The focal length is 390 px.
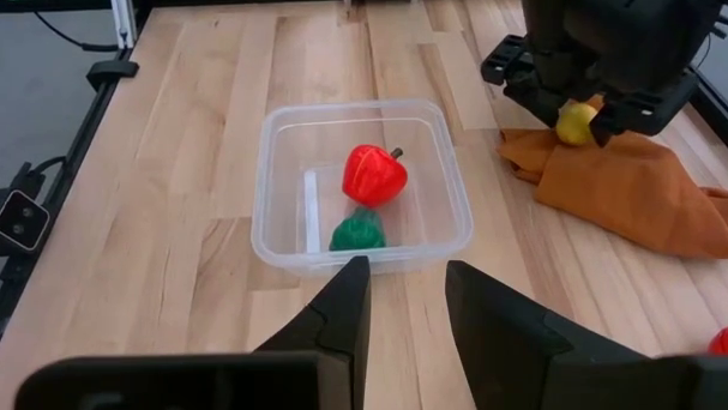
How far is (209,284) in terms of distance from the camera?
0.342m

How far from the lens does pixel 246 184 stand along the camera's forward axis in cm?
40.8

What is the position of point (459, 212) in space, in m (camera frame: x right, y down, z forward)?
(0.074, 0.006, 0.301)

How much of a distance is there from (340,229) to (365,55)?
0.312 meters

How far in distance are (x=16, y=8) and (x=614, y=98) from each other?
2.709ft

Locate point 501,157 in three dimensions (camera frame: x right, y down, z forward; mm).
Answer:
(153, -52, 430)

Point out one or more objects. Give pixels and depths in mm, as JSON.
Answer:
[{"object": "lemon", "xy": [573, 124], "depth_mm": 410}]

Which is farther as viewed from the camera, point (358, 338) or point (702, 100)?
point (702, 100)

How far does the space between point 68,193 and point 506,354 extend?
1.535ft

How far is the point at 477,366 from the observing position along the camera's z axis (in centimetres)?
8.4

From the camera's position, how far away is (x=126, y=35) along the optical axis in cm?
55.4

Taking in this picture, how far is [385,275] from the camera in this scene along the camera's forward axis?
0.347 metres

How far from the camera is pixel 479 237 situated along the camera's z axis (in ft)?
1.213

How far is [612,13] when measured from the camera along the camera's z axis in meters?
0.244

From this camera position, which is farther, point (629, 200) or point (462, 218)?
point (629, 200)

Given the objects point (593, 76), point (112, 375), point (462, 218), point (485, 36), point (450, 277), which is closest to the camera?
point (112, 375)

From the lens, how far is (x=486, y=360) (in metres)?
0.080

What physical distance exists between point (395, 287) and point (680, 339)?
238 millimetres
